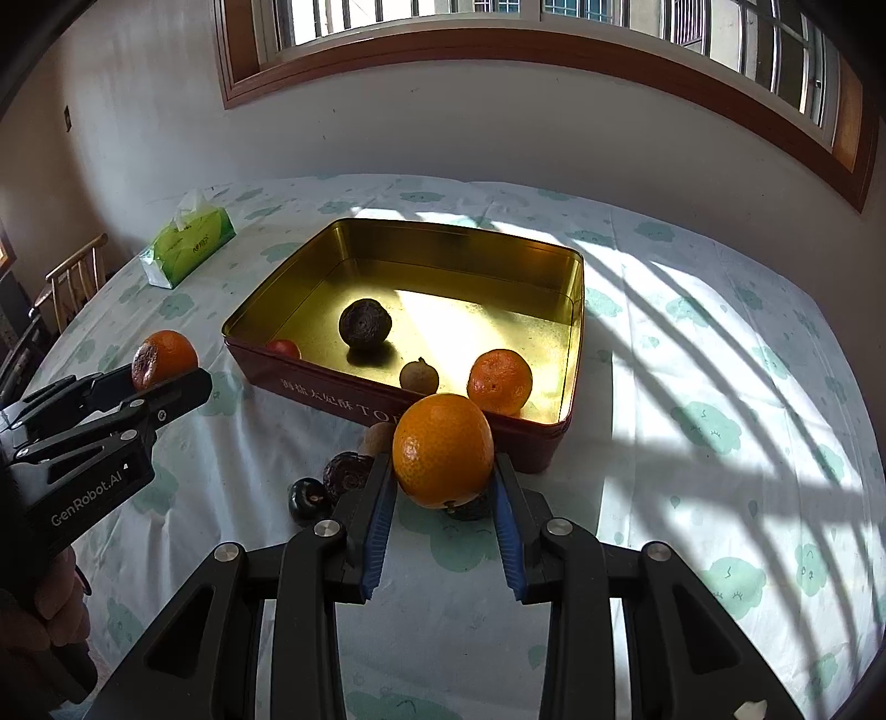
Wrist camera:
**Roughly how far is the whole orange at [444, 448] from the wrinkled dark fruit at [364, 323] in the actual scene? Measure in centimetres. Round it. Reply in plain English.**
Straight-line distance, the whole orange at [444, 448] to the wrinkled dark fruit at [364, 323]: 16 cm.

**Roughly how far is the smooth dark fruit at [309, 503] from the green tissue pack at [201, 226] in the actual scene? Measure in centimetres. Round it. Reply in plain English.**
Straight-line distance, the smooth dark fruit at [309, 503] to the green tissue pack at [201, 226]: 44 cm.

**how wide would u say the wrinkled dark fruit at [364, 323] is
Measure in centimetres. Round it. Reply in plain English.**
The wrinkled dark fruit at [364, 323] measures 4 cm across.

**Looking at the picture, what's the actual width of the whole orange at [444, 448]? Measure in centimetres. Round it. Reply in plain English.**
The span of the whole orange at [444, 448] from edge to edge is 3 cm.

